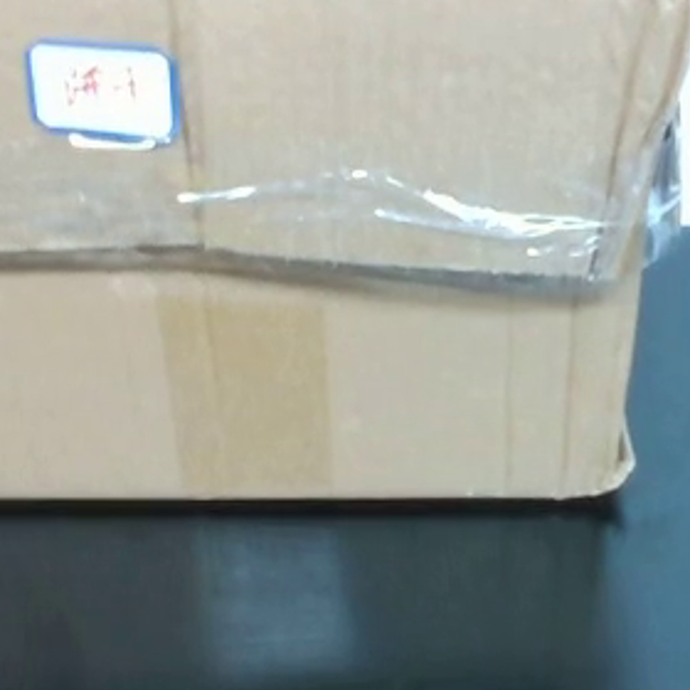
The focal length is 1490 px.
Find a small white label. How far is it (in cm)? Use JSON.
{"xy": [97, 92], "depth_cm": 40.3}
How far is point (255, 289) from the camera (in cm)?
44.9
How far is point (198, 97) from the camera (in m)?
0.40
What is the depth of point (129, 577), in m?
0.49
